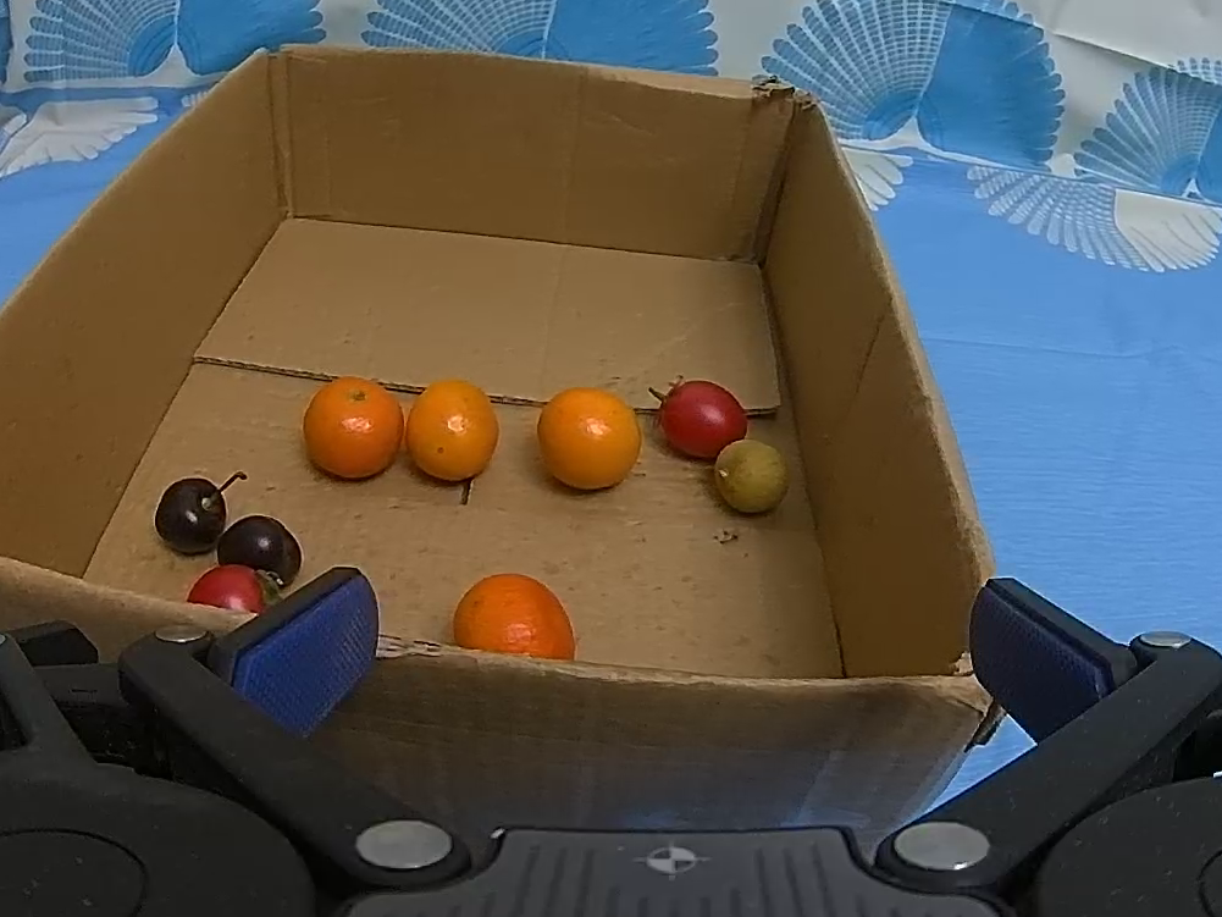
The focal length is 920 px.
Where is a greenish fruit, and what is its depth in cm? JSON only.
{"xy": [752, 476], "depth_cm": 33.7}
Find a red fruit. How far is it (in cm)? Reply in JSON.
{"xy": [703, 418], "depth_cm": 35.8}
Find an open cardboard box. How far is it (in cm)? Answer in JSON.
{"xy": [807, 330], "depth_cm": 38.7}
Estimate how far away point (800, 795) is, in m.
0.179
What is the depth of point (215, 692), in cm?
7.7
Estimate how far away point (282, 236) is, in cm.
45.9
